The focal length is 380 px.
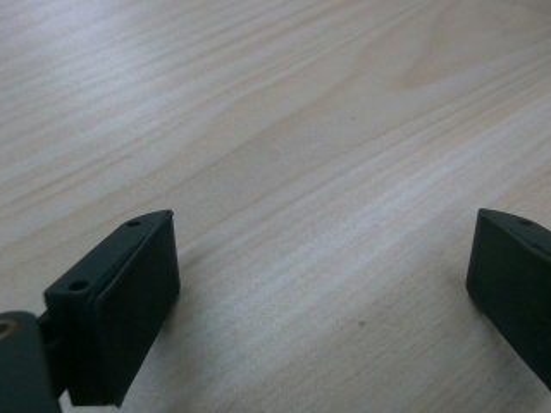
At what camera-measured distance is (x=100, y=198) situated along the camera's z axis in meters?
0.115

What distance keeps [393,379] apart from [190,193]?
7.7 centimetres

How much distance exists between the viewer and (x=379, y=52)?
0.146m

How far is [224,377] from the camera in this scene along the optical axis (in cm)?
9.2

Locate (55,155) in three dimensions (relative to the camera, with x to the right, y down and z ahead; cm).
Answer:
(-7.0, -1.6, 12.3)

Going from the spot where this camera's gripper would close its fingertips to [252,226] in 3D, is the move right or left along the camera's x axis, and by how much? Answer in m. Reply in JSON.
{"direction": "left", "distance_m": 0.023}

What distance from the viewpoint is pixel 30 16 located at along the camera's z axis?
158 millimetres

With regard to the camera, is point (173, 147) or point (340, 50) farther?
point (340, 50)

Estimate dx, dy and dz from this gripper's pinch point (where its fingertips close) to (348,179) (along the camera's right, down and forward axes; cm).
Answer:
(0.7, -1.6, 0.6)

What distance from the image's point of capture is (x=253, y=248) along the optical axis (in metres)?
0.108

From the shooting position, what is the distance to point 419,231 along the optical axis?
109mm

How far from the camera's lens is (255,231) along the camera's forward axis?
0.111m

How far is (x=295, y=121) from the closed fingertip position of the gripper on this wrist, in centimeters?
4.2

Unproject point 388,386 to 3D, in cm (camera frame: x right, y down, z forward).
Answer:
(2.8, 4.4, 9.0)

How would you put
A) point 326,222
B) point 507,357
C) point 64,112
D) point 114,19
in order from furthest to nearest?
point 114,19, point 64,112, point 326,222, point 507,357

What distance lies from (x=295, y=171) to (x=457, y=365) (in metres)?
0.071

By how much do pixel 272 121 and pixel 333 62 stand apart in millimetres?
37

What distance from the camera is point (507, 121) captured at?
0.128 m

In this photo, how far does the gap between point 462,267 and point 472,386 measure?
3.1cm

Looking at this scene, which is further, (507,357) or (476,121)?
(476,121)

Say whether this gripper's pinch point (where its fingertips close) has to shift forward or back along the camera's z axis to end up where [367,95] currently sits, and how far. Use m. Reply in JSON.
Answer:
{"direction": "forward", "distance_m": 0.023}

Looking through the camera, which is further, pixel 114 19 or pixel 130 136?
pixel 114 19

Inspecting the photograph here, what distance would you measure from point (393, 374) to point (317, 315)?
0.023 metres

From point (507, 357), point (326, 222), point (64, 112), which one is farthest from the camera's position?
point (64, 112)

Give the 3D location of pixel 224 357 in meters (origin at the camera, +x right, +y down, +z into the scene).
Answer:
(-0.013, 0.038, 0.094)

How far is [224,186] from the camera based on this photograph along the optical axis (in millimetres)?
118

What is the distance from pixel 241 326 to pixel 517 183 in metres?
0.097
